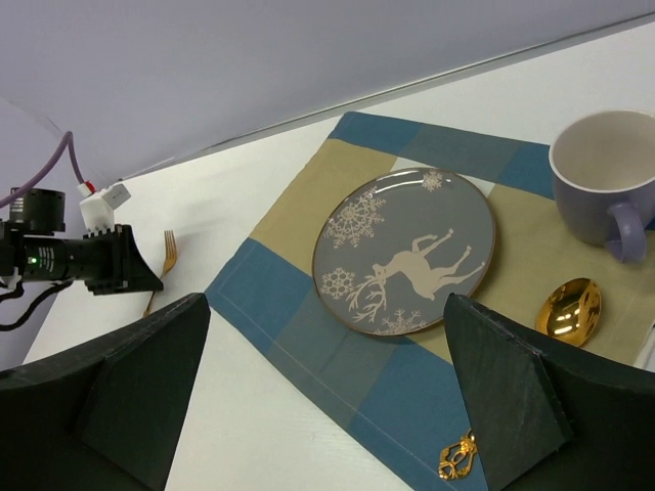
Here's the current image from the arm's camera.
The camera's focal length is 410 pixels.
Query: With 30 cm more along my pointing direction, would I still be short of the mug?
Result: No
Query: Along the gripper's pointing direction, how far is the fingertip plane from the gold spoon at (569,314)? No need to be exact.
Result: 9 cm
Query: how far is the placemat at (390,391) away from the gripper tips
No need to be exact.
Result: 28 cm
Query: Please report the distance between the fingertips and the plate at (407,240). No need to be exact.
Result: 33 cm
Query: The gold spoon at (569,314), left of the hand or right of it?
Result: Right
Query: Should the hand be moved left or right to match up with the mug?
Result: Right
